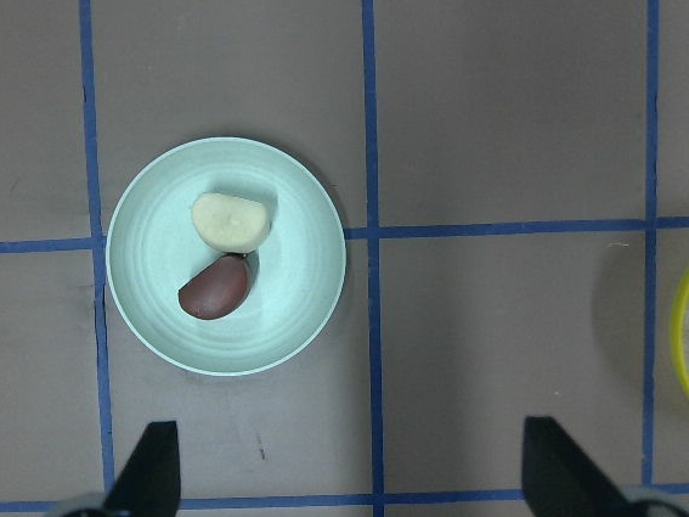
Would you agree or disagree with calling it a mistake to say the dark reddish-brown bun at x=214, y=287 is right of the gripper from the camera's view? Agree.
To bring the dark reddish-brown bun at x=214, y=287 and the gripper together by moving only the gripper, which way should it go in the camera view: right or left? Left.
Would it be wrong to say the gripper is to the left of the pale cream bun at x=231, y=220 in the wrist camera image? Yes.
